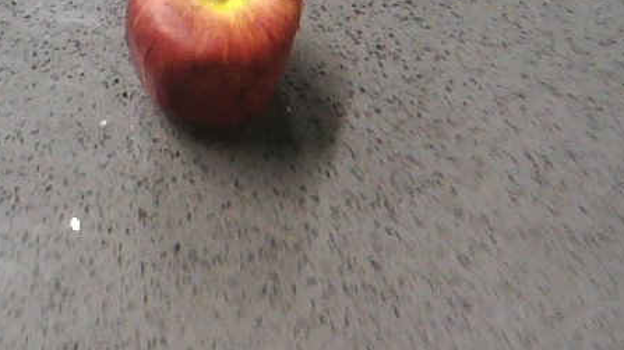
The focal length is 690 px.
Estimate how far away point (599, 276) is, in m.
0.270
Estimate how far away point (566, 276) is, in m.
0.268
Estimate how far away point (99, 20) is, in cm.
31.5
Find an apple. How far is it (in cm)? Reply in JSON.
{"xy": [215, 2], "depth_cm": 23.6}
